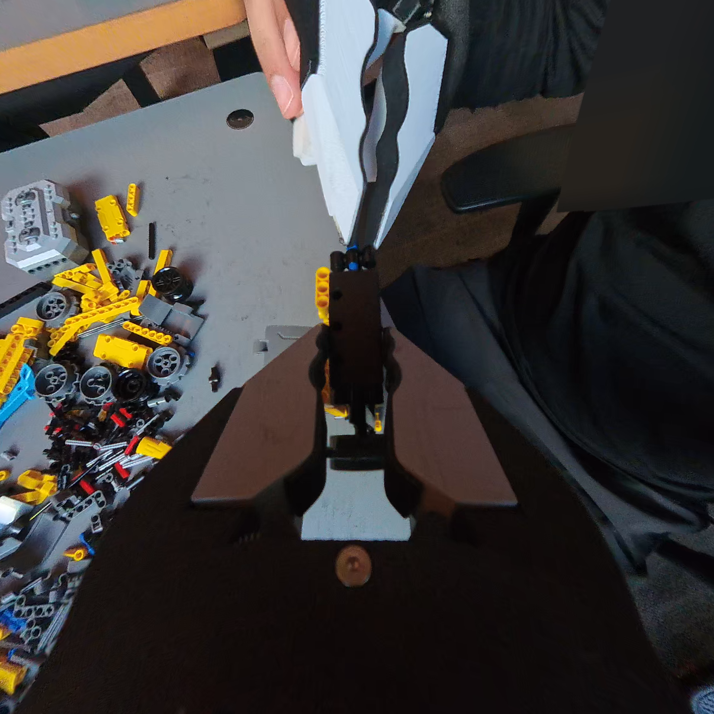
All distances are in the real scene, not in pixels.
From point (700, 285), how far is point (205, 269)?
422 mm

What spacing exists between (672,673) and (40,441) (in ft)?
4.445

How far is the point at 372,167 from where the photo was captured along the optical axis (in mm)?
166

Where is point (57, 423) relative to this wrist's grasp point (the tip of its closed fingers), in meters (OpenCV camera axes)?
(-0.270, 0.074, 0.118)

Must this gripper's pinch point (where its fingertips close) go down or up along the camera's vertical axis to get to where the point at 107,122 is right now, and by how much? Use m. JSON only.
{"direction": "up", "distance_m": 0.288}

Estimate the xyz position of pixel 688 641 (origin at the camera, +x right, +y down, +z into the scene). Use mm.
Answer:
(831, 713, 750)

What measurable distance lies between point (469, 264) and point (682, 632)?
110.5cm

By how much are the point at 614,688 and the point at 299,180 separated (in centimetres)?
41.2

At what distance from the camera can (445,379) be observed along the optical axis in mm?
98

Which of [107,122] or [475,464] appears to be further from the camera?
[107,122]

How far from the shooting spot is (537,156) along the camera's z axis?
0.388m

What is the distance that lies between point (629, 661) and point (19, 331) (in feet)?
1.455

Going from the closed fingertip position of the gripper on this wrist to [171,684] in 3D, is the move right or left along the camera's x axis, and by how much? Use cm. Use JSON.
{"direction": "left", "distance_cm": 2.4}

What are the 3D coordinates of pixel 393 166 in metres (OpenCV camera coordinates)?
(0.017, -0.090, 0.141)

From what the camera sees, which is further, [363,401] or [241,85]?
[241,85]

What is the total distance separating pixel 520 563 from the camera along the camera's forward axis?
5.4 cm

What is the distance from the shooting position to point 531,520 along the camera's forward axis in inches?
2.37

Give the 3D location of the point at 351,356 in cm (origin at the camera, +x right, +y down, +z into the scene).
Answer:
(-0.2, 0.0, 13.2)

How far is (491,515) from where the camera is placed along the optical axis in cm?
6.1

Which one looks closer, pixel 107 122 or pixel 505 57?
pixel 505 57

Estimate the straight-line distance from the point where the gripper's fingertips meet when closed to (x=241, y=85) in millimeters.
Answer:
453

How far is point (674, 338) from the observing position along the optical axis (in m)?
0.229

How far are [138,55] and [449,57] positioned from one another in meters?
0.456

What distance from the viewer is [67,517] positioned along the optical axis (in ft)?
0.811

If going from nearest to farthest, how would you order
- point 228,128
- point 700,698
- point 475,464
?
point 475,464, point 700,698, point 228,128

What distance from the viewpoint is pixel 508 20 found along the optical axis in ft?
0.759

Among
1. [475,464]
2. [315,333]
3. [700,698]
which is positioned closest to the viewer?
[475,464]
